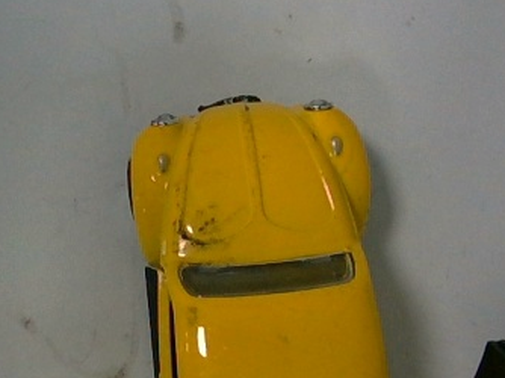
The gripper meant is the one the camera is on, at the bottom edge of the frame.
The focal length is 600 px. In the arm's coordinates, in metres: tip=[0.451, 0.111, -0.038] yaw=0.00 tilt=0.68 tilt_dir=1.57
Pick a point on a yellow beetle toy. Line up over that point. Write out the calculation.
Yellow beetle toy: pixel (277, 372)
Where the gripper would land: (209, 362)
Offset right in the image ~ 0.012 m
Offset up in the image ~ -0.001 m
Image right, in the arm's axes = (cos(yaw), sin(yaw)) = (cos(0.00), sin(0.00)) = (1.000, 0.000)
Image up, in the arm's axes = (-sin(yaw), cos(yaw)) = (0.000, 1.000)
Move = offset right * image right + offset up * image up = 0.012 * (1.000, 0.000) + (-0.001) * (0.000, 1.000) = (0.012, -0.001) m
New position = tip + move = (0.451, 0.111) + (0.012, -0.001) = (0.463, 0.110) m
Length of the move = sqrt(0.012**2 + (-0.001)**2) = 0.012 m
Already lined up (within 0.02 m)? 0.012 < 0.02, so yes
